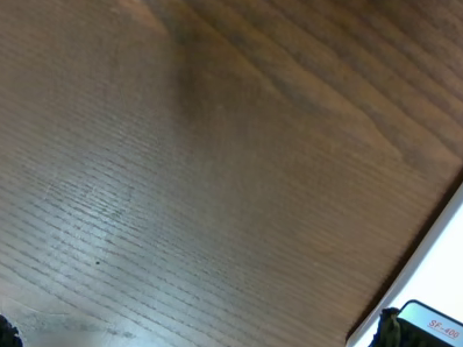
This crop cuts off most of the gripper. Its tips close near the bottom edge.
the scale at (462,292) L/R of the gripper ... right
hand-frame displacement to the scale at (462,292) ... 16.3 cm to the right, 7.6 cm down, 11.3 cm forward
